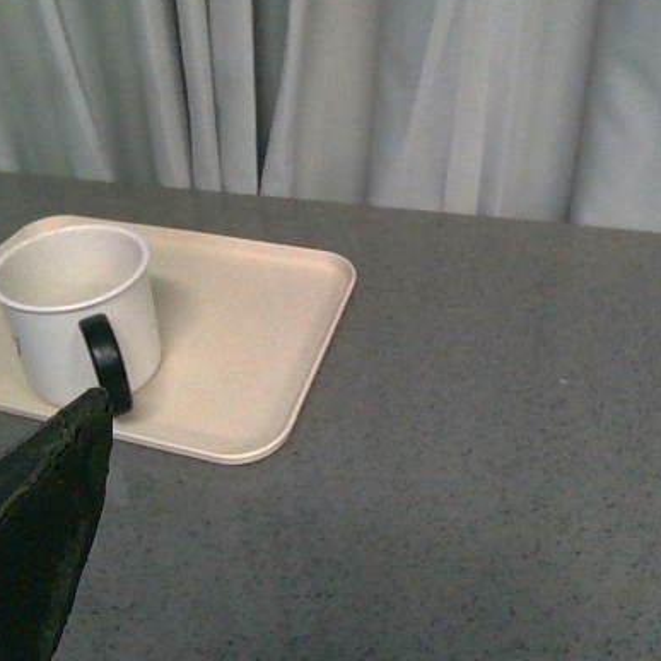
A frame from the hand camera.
quick check: the mug seen at (70, 286) left or right of the tool tip -> Left.
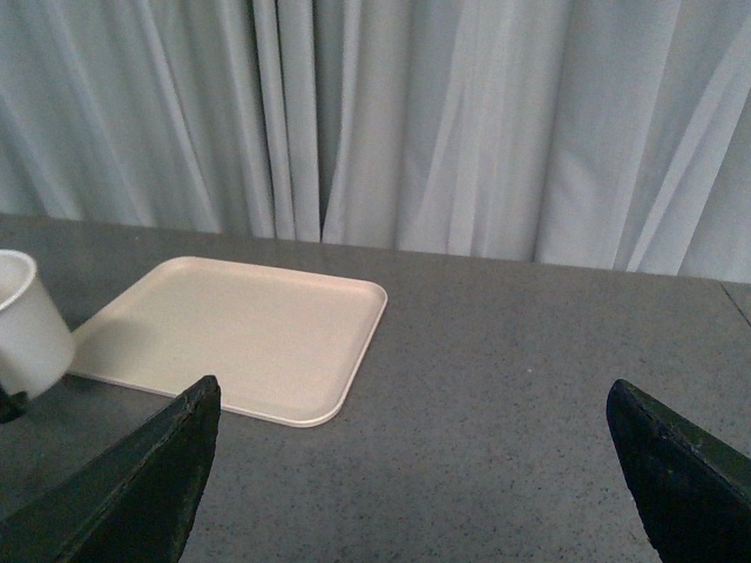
quick check: the mug seen at (38, 346) left or right of the tool tip -> Left.
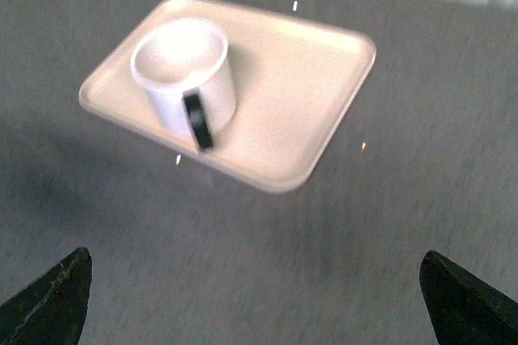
quick check: the mug seen at (180, 63) left or right of the tool tip -> Left.
